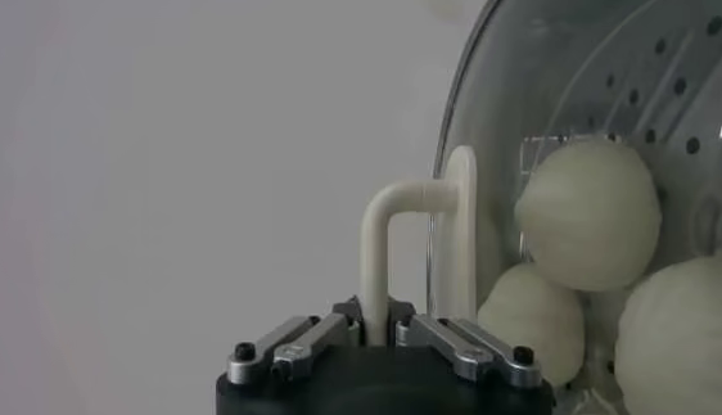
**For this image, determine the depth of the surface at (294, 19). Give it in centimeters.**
53.2

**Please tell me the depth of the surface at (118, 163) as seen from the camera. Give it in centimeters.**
49.3

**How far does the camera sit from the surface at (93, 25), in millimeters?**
508

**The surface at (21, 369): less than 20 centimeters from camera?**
no

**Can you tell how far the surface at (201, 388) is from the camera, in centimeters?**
47.2

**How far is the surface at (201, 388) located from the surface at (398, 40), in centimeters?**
48.1

